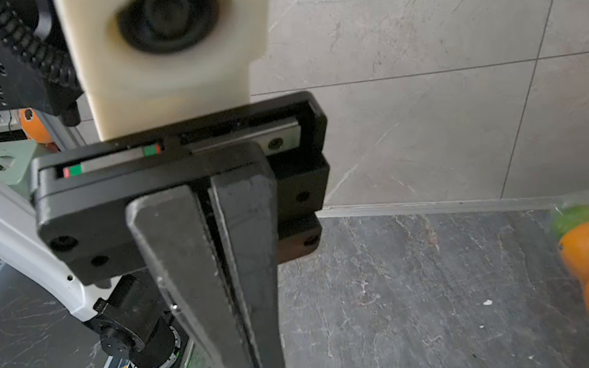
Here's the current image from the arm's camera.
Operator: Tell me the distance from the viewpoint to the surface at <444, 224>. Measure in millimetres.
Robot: about 559 millimeters
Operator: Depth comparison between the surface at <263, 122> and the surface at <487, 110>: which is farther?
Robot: the surface at <487, 110>
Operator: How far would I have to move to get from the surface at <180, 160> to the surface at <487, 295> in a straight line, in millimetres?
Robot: about 463 millimeters
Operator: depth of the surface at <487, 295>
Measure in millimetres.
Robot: about 467 millimeters
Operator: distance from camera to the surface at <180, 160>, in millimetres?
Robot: about 121 millimeters
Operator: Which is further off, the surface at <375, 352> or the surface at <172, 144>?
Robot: the surface at <375, 352>
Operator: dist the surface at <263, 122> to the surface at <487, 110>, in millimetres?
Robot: about 505 millimeters
